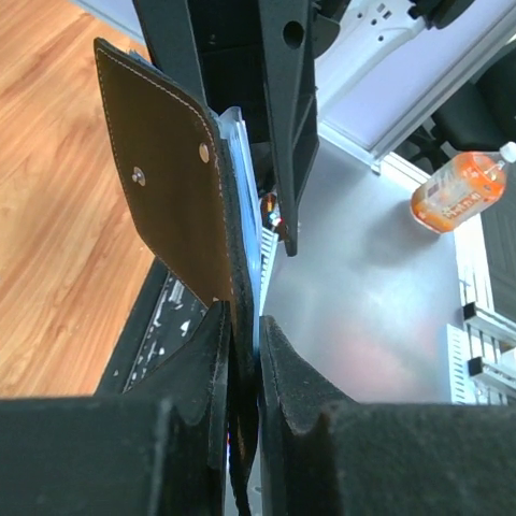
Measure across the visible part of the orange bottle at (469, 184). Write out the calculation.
True span ≈ 10.2 cm
Edges: (450, 161), (487, 206)
Apparent span = √((487 - 450)² + (206 - 161)²) = 58 px
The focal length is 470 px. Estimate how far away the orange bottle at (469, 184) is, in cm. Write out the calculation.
Distance from the camera = focal length · true span / apparent span = 470 · 10.2 / 58 = 82.7 cm
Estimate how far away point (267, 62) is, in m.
0.169
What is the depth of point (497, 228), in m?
2.886
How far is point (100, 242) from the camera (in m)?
0.547
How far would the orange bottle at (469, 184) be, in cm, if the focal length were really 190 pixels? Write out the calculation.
Distance from the camera = focal length · true span / apparent span = 190 · 10.2 / 58 = 33.4 cm
